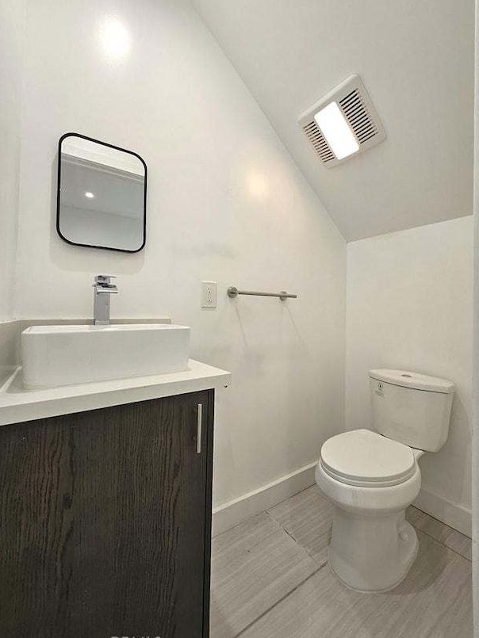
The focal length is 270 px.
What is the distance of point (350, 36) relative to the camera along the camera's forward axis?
3.54ft

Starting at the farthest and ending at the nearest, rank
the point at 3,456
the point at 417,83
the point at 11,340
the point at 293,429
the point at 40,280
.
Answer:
the point at 293,429 > the point at 417,83 > the point at 40,280 > the point at 11,340 > the point at 3,456

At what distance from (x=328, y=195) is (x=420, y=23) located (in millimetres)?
767

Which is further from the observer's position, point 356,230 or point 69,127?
point 356,230

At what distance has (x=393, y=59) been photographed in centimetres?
106

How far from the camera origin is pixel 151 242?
1120mm

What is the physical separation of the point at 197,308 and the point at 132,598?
0.92m

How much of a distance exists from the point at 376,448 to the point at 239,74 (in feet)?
6.29

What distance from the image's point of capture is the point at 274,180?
4.94 ft

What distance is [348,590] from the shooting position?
107cm

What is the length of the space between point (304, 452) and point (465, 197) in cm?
160

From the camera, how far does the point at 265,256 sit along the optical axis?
4.82ft

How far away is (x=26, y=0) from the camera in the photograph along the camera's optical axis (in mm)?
854

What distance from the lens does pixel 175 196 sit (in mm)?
1176

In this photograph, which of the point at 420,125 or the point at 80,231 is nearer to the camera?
the point at 80,231

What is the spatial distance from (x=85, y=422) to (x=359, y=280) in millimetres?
1735

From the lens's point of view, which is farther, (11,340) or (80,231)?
(80,231)

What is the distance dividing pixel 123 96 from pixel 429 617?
7.19ft

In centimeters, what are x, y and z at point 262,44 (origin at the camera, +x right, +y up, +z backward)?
(10, 127, -125)

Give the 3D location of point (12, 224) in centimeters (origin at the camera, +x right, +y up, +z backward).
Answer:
(-67, 28, -79)

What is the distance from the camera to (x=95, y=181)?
0.99m

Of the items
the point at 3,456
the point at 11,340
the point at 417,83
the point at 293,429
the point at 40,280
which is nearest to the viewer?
the point at 3,456

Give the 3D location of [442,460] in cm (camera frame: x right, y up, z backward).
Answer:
(106, -74, -145)
